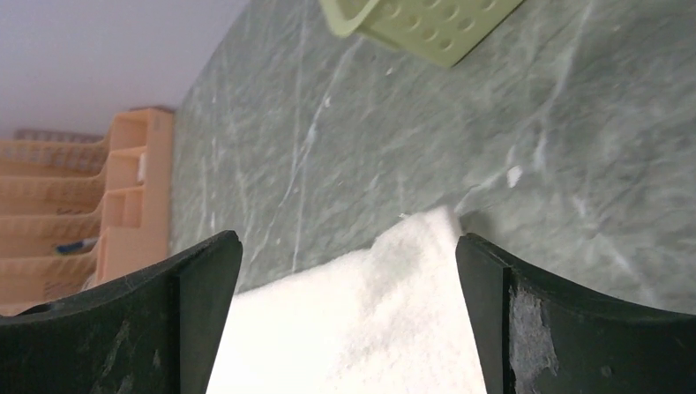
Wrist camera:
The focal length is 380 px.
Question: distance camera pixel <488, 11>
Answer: ~205 mm.

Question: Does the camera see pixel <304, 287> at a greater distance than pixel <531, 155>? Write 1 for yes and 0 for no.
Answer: 1

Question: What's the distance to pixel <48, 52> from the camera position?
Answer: ~596 mm.

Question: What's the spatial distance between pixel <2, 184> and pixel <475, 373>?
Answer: ~950 mm.

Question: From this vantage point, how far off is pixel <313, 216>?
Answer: ~337 mm.

